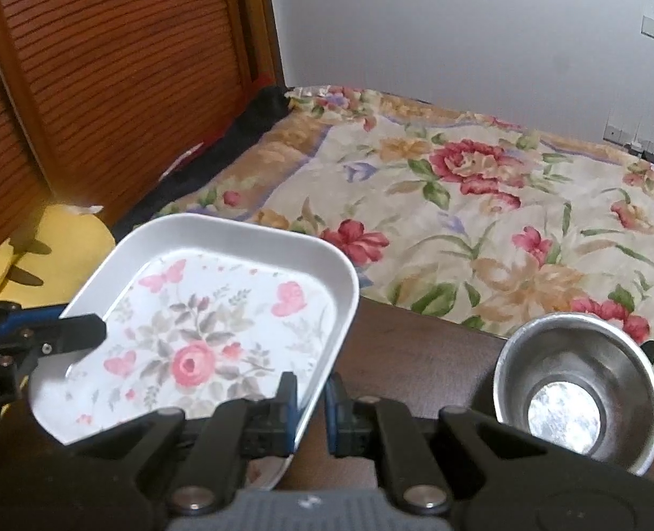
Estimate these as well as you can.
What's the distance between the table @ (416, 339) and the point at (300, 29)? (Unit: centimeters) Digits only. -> 202.4
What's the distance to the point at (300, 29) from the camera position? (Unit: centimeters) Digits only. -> 181.9
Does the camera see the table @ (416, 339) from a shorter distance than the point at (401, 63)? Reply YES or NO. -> YES
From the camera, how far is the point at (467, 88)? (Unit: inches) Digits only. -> 66.4
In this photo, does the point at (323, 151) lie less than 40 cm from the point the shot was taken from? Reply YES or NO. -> NO
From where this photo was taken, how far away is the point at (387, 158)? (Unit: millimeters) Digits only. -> 974
